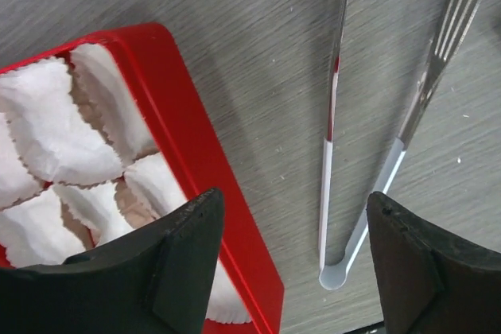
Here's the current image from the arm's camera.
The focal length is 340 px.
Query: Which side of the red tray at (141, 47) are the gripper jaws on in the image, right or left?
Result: Right.
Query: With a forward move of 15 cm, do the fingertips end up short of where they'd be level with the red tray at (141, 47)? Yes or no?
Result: No.
